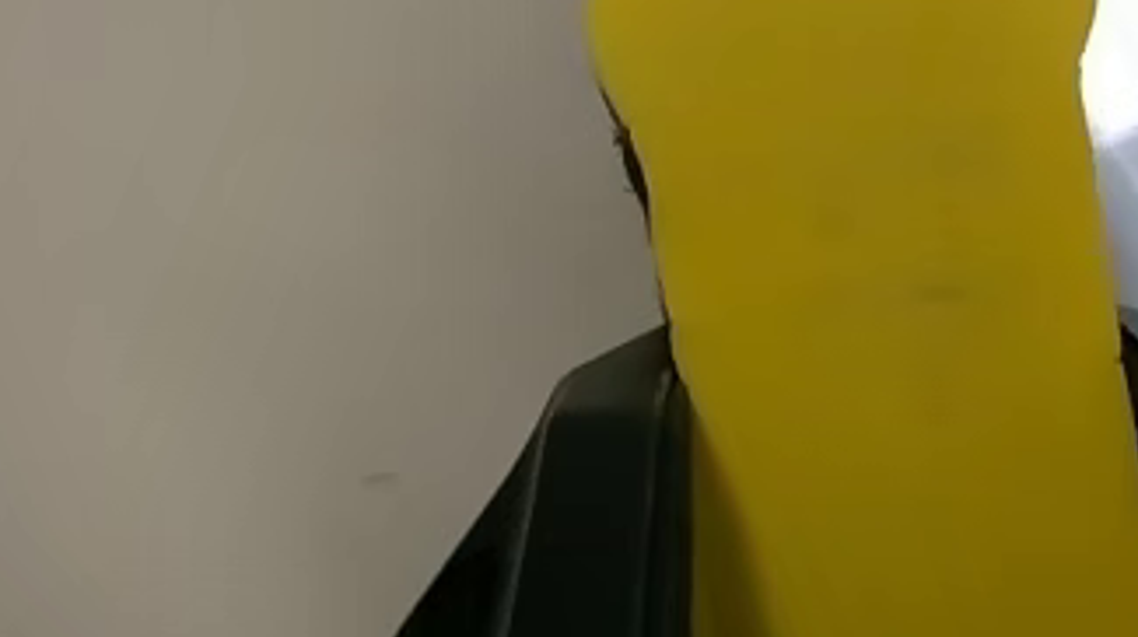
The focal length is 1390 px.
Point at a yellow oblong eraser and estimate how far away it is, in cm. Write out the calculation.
Pixel: (842, 89)
Edges: (688, 394), (1120, 344)
Size in pixels = sqrt((1120 - 688)^2 + (394 - 344)^2) = 435 px
Actual size ≈ 2.7 cm
Depth = focal length * actual size / size in pixels = 1390 * 2.7 / 435 = 8.6 cm
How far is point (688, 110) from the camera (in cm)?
9.1
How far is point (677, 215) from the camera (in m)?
0.089
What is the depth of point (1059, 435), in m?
0.084
